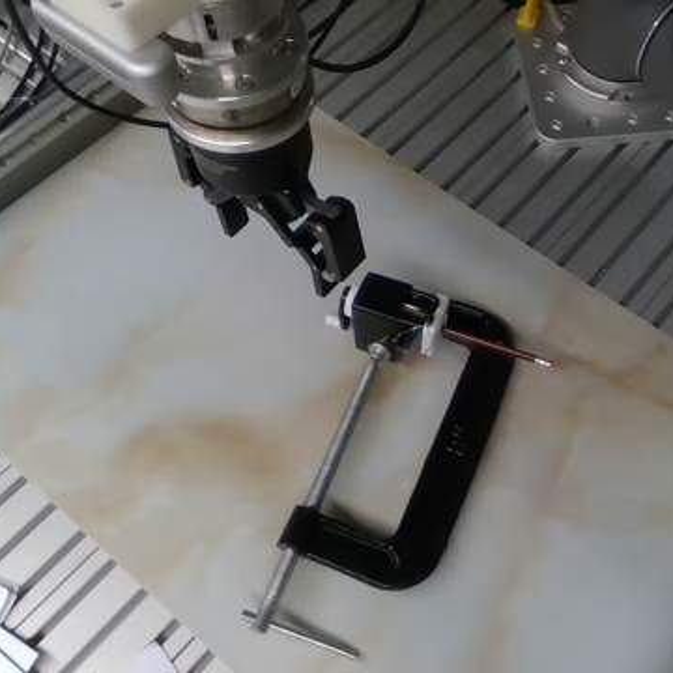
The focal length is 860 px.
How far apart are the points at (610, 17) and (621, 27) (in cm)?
1.6
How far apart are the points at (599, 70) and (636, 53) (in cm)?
7.1
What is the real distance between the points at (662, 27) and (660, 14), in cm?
1.4
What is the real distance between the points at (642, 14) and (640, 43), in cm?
3.0
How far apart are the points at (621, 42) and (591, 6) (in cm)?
5.1
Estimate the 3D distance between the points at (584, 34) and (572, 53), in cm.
4.3
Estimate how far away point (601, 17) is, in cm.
93.1
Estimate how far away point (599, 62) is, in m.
0.98
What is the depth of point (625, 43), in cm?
92.6
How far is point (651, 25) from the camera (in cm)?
89.8
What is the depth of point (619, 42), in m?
0.93
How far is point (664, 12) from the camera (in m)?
0.89
